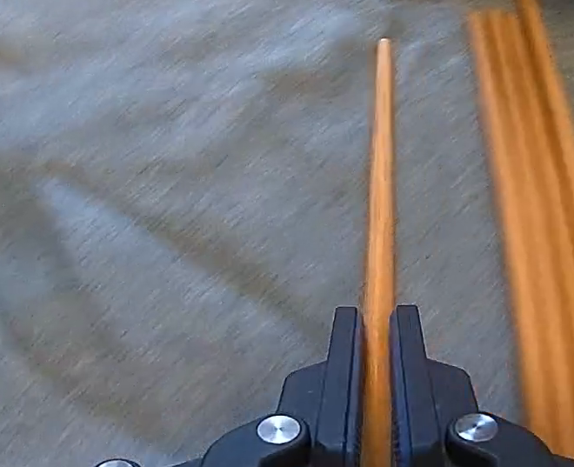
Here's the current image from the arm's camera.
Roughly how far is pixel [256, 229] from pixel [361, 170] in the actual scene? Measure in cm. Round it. 3 centimeters
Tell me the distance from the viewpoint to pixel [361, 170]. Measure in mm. 149 millimeters
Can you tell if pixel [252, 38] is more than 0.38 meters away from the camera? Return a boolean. False
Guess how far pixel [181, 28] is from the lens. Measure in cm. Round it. 17 centimeters
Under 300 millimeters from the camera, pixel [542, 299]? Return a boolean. True
